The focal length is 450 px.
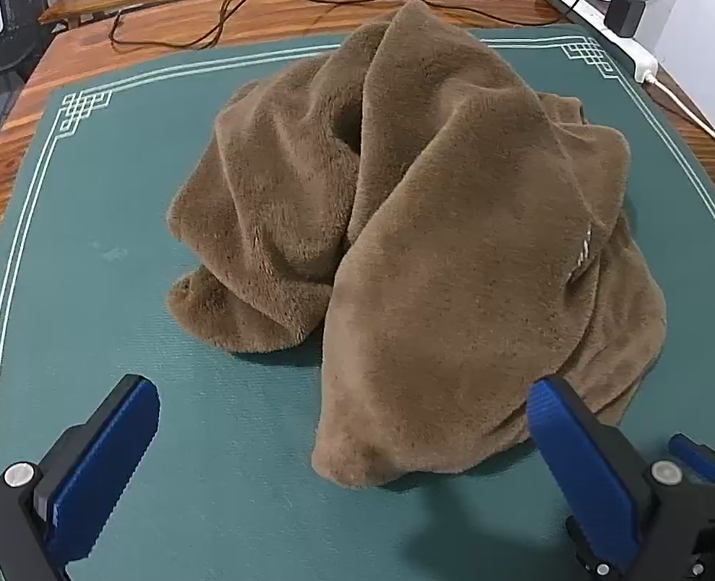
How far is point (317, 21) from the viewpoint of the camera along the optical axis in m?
0.505

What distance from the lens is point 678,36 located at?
1.066 m

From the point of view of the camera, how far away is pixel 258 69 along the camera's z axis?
441 mm

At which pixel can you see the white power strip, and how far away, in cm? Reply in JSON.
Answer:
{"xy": [627, 44], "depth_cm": 47.6}

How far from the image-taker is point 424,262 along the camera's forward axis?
20.0 centimetres

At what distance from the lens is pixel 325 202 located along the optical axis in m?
0.235

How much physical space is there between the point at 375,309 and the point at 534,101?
0.136 m

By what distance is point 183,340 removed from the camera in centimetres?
29.0

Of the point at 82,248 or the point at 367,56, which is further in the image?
the point at 82,248

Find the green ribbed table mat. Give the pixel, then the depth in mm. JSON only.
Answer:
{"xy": [222, 553], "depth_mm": 215}

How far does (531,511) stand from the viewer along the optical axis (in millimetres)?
232

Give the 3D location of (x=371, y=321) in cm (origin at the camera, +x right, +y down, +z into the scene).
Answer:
(0.6, 1.5, 20.7)

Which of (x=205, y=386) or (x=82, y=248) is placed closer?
(x=205, y=386)

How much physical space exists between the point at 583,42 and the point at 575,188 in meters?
0.463

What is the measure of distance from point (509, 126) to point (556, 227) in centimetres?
5.5

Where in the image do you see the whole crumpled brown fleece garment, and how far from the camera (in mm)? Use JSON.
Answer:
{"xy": [424, 221], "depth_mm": 198}

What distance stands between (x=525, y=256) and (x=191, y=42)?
51.2 centimetres

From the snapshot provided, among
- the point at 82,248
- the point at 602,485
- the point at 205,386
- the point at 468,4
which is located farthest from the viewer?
the point at 468,4

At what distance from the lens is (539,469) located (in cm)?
24.5

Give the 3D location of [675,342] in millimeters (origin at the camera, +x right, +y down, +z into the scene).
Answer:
(259, 48, 293)
